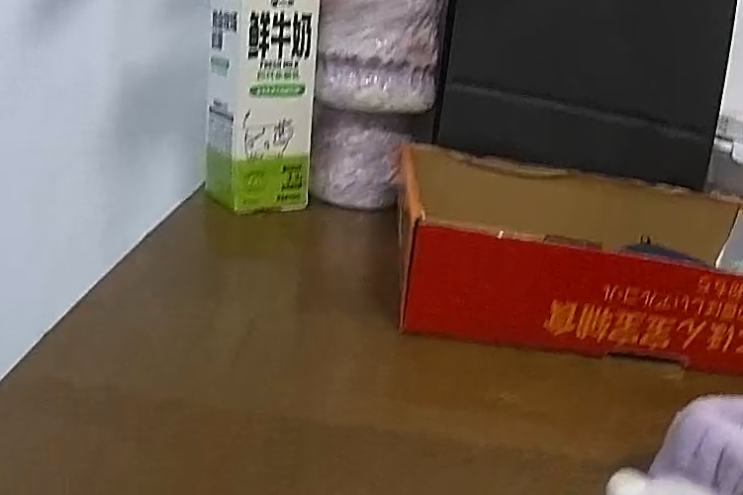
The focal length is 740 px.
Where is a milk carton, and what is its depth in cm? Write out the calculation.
Location: (262, 75)
Opposite edges: (208, 76), (314, 81)
Size in pixels = √((314 − 208)² + (81 − 76)²) = 106 px
Real size ≈ 9.1 cm
Distance from the camera = focal length × real size / size in pixels = 740 × 9.1 / 106 = 63.5 cm
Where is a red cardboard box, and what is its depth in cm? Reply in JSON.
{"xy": [626, 314], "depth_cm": 41.8}
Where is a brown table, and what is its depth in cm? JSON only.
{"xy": [211, 378], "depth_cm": 38.1}
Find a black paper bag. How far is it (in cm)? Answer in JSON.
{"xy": [589, 30], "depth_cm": 56.9}
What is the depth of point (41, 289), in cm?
89.4
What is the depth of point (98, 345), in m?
0.403
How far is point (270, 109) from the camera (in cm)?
59.9
